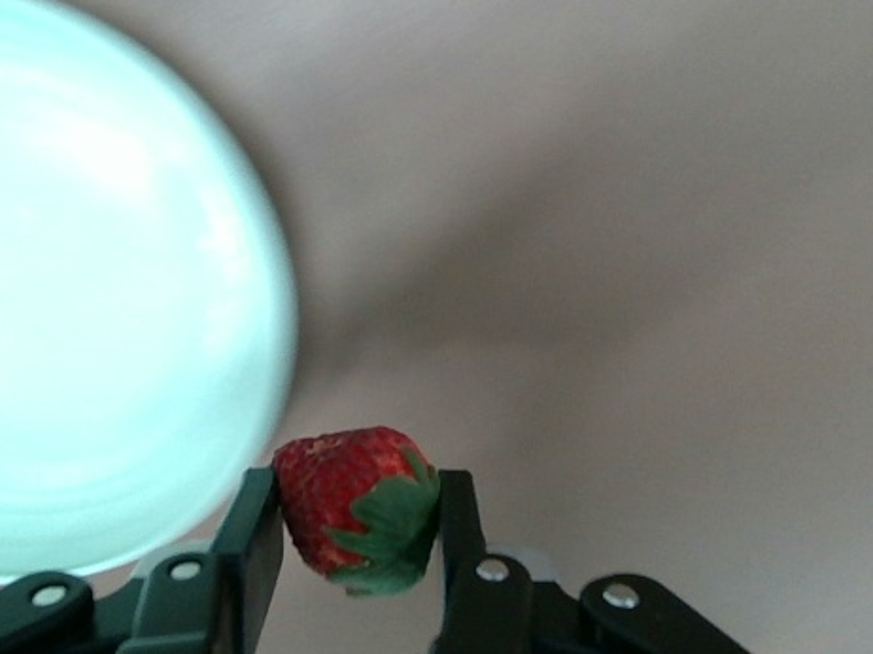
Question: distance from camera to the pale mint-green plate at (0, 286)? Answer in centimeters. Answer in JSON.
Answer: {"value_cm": 24.5}

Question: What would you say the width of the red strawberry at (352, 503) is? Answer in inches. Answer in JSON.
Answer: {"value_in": 1.2}

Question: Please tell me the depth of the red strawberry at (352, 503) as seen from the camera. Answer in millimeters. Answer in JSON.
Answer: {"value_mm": 141}

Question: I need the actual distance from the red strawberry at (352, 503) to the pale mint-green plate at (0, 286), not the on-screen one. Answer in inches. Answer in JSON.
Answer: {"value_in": 6.6}

